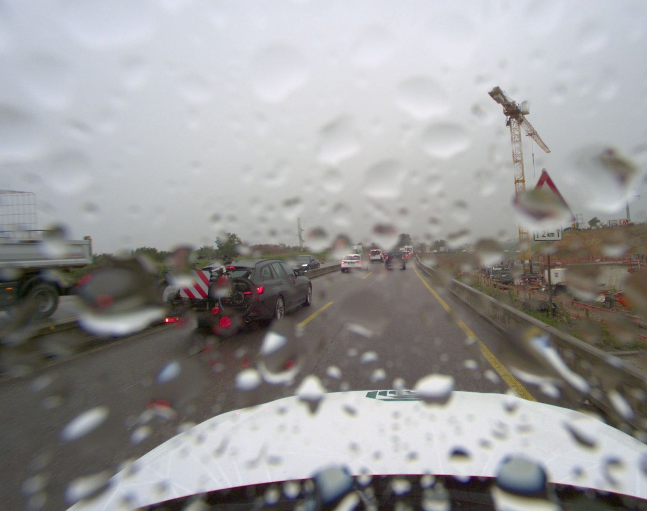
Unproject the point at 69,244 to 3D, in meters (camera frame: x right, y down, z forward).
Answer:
(-7.13, -0.33, 12.26)

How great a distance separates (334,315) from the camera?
9.13 m

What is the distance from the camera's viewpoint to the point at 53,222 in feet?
40.5

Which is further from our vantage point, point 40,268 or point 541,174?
point 40,268

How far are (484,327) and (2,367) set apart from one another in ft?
25.5

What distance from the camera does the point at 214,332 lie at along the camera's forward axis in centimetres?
637

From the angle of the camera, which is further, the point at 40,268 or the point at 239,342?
the point at 40,268

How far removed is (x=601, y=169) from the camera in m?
6.10

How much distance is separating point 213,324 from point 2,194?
8.36 m

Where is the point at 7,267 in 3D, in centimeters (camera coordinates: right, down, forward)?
(-749, 27, 1061)

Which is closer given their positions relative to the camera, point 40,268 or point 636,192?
point 636,192

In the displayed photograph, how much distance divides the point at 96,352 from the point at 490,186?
7187 mm

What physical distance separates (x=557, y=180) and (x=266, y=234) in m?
5.36

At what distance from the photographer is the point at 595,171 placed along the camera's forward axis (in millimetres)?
6120

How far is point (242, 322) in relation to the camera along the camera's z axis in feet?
21.8

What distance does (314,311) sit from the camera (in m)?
9.91

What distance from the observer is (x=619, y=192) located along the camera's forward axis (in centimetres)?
591

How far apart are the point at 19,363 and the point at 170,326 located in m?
1.94

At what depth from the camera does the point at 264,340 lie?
22.5 feet

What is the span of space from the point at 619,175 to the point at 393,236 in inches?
971

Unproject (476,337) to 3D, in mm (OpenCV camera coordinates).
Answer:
(3097, 1637, 6997)
